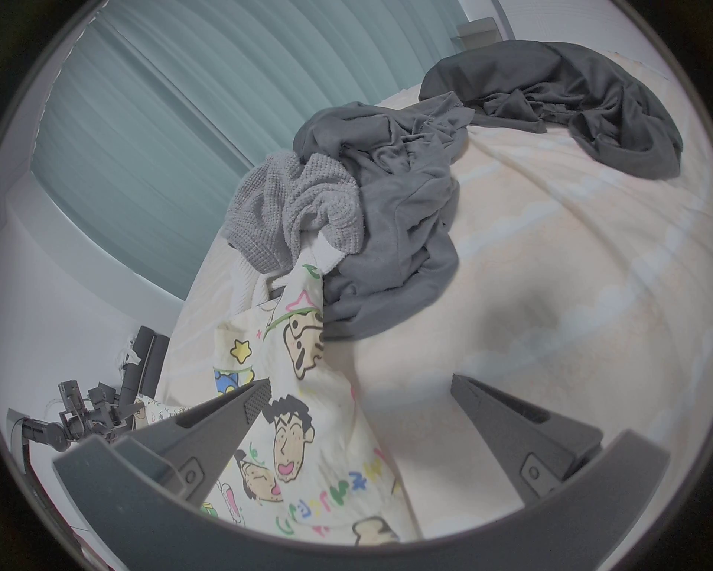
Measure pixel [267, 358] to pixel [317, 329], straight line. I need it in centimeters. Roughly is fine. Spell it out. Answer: Five centimetres.
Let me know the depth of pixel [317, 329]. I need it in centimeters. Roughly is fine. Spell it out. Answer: Ten centimetres.
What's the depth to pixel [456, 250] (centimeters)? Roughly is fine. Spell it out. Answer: Twelve centimetres.
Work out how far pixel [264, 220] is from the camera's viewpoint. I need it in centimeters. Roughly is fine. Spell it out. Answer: Fourteen centimetres.
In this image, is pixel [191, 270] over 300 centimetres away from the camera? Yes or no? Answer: No.
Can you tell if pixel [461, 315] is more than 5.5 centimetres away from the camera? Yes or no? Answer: Yes.
